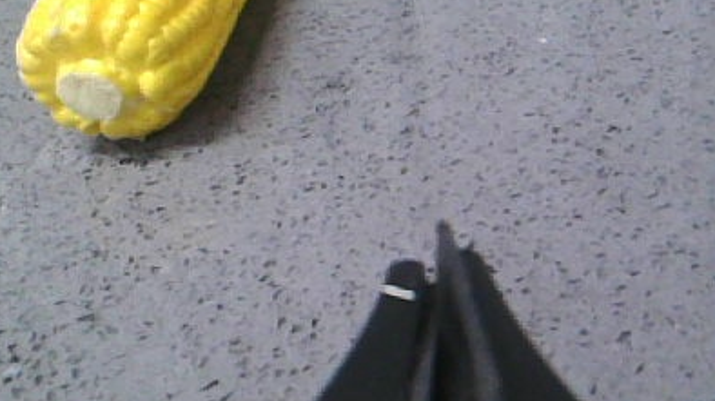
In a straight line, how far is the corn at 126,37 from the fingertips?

151 millimeters.

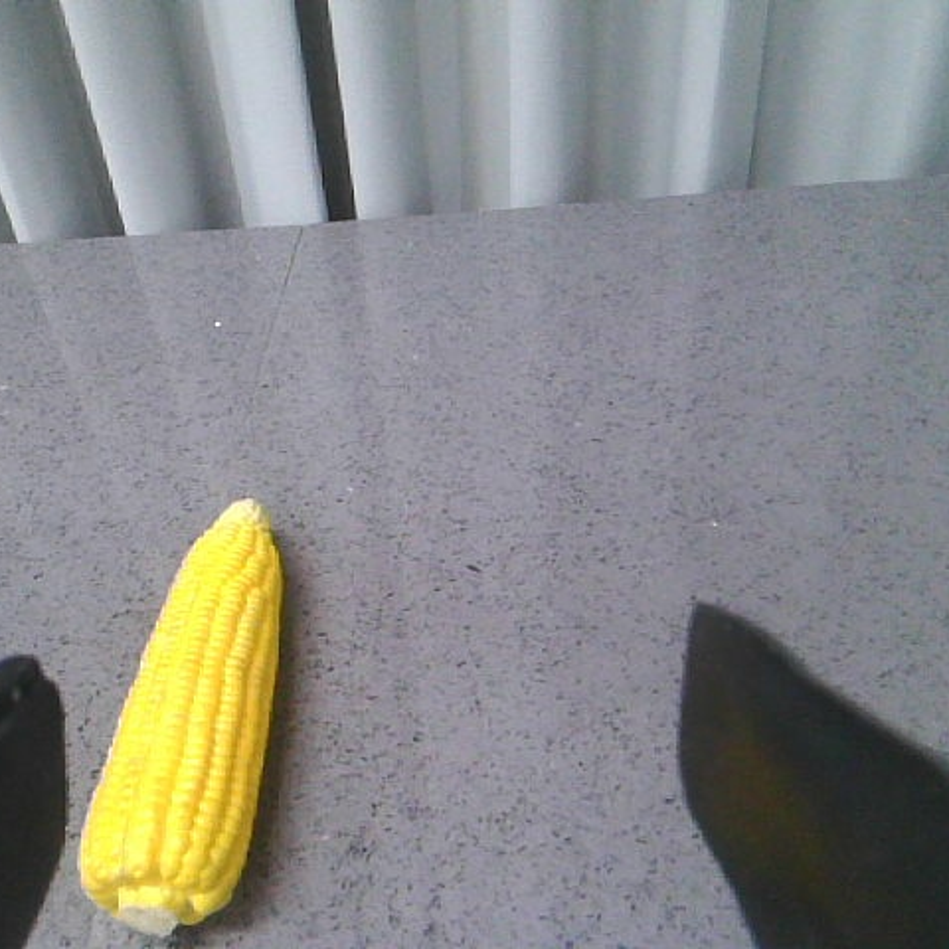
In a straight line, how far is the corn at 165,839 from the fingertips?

199 millimeters.

